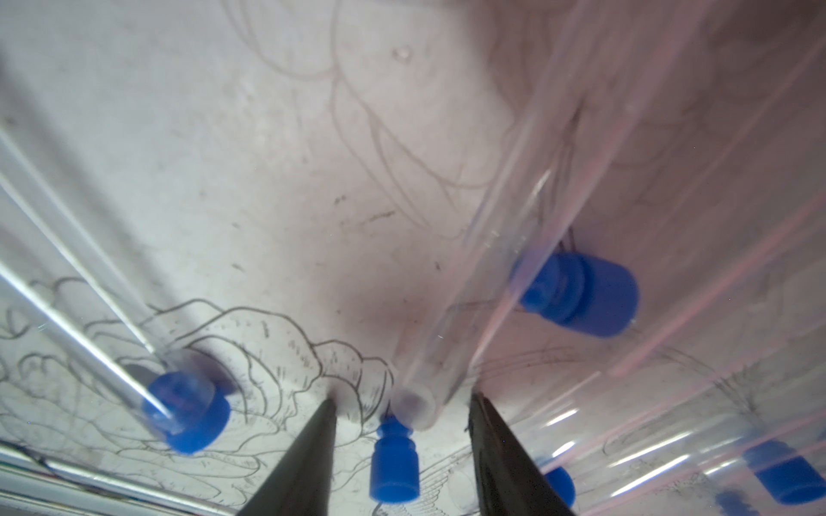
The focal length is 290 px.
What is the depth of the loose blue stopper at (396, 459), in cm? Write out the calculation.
Actual size ≈ 1.5 cm
Opposite edges: (371, 459), (418, 459)
Size in the image = 418 - 371 = 47 px
Distance = focal length * actual size / size in the image = 290 * 1.5 / 47 = 9.3 cm
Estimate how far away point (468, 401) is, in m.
0.097
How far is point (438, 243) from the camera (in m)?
0.063
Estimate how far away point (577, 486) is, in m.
0.139
